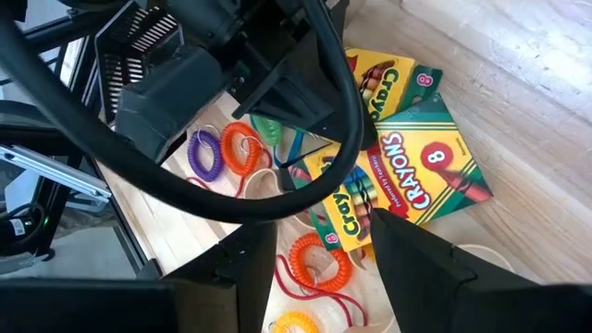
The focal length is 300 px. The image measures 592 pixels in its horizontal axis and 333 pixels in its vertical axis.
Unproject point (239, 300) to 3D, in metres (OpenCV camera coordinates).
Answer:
(-0.012, 0.028, 0.062)

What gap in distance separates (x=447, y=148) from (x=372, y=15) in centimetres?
11.2

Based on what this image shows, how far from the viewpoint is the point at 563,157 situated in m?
0.162

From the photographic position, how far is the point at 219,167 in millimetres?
307

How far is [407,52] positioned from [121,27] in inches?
12.39

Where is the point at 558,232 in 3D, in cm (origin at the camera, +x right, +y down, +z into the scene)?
(14.4, 3.6, 16.4)

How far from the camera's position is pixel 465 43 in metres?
0.186

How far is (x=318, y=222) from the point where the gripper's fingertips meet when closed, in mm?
124

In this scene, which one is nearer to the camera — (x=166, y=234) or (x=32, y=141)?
(x=166, y=234)

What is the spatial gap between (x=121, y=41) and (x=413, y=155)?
1.166ft

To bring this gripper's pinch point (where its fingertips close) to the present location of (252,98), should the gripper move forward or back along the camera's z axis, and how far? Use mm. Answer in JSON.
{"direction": "forward", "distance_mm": 34}

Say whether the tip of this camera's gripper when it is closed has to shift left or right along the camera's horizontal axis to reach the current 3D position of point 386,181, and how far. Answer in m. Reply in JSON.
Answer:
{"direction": "right", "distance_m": 0.048}

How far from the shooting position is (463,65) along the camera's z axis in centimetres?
18.7

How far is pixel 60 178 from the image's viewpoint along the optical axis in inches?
16.68

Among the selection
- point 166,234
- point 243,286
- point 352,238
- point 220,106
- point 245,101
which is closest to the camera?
point 243,286

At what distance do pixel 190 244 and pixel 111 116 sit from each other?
17.1cm

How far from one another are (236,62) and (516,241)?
18.5 cm

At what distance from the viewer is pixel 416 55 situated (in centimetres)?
20.3

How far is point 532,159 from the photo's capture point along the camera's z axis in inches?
6.68

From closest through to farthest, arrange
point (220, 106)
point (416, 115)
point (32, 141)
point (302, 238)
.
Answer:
point (416, 115) < point (302, 238) < point (220, 106) < point (32, 141)

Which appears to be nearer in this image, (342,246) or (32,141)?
(342,246)

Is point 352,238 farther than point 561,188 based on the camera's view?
Yes

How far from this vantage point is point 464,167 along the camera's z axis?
0.178m

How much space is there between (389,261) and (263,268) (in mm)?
37

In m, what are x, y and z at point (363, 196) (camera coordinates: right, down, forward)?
(0.046, 0.020, 0.206)

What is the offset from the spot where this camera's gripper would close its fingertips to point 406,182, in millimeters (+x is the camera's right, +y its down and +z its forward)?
(59, -9, 82)

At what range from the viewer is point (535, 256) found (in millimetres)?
170
